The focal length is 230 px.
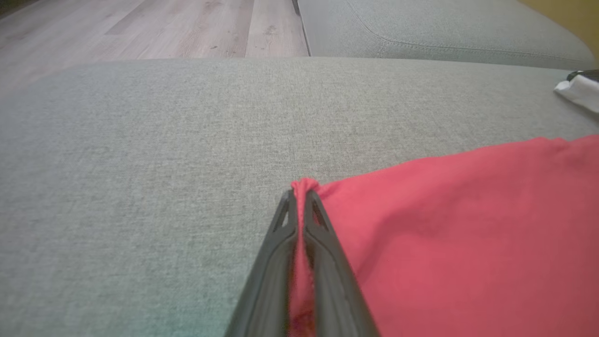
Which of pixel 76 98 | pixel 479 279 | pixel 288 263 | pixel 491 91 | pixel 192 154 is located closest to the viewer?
pixel 288 263

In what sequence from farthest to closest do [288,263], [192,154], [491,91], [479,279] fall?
1. [491,91]
2. [192,154]
3. [479,279]
4. [288,263]

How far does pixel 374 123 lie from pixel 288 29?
1334 mm

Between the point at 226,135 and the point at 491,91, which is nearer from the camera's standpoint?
the point at 226,135

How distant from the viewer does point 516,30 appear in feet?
1.37

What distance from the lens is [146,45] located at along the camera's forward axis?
3.366ft

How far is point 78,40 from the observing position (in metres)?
1.03

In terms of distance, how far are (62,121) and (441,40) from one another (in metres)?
0.52

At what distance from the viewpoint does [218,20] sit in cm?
125.4

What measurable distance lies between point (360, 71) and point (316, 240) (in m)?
0.19

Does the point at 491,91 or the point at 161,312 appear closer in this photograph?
the point at 161,312

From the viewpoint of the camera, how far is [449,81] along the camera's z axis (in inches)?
8.18

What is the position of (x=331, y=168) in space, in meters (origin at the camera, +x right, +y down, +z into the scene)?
(0.018, -0.006, 0.128)

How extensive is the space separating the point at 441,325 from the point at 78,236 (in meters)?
0.16

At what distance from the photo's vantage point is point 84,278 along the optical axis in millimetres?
90

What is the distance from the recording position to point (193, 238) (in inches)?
3.99

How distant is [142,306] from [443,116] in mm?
205

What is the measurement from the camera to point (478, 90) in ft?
0.65

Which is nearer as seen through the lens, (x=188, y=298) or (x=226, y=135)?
(x=188, y=298)

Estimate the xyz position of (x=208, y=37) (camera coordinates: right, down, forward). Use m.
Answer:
(-0.451, -0.697, 1.107)

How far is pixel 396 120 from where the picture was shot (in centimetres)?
15.9

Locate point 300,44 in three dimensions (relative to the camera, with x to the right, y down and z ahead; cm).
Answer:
(0.2, -66.4, 111.7)

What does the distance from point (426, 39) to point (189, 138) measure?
17.05 inches
